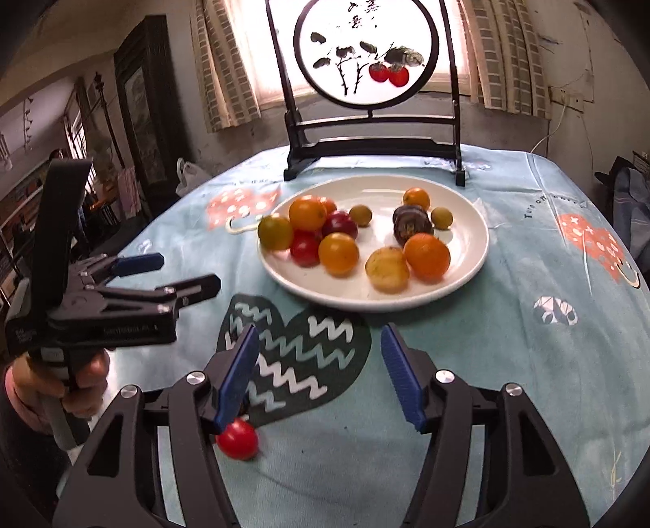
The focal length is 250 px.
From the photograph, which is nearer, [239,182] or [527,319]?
[527,319]

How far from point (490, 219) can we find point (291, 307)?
0.883 feet

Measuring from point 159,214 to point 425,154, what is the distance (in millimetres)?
1928

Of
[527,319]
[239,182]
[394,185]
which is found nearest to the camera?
[527,319]

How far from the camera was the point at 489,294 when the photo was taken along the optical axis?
0.630 feet

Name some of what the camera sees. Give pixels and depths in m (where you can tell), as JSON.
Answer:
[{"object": "small red tomato", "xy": [238, 441], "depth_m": 0.122}, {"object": "plate", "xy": [467, 260]}]

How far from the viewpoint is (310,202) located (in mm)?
247

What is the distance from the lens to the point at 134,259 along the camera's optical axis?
190mm

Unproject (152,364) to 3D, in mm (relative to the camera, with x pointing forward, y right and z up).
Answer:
(198, -174, -102)

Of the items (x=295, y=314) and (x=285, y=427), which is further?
(x=295, y=314)

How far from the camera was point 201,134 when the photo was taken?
1.326 metres

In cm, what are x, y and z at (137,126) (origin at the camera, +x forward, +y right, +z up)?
(119.7, -130.3, 98.2)

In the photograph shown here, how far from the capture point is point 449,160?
47.6 centimetres

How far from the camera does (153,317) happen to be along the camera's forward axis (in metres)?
0.101

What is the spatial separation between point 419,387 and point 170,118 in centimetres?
178.9

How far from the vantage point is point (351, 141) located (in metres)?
0.474

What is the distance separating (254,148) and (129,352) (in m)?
1.313

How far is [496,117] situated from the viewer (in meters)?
0.704
